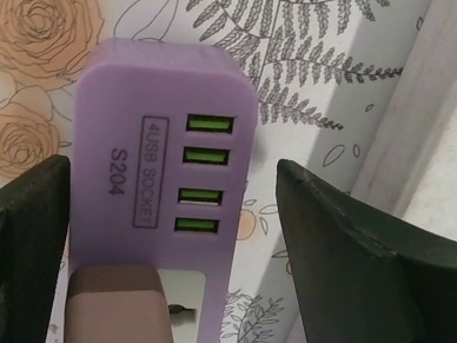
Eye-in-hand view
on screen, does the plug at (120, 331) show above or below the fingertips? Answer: Below.
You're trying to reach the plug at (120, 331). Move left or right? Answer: Left.
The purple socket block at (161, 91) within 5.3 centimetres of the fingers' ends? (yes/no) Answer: Yes.
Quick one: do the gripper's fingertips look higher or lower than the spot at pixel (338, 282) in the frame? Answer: Higher.
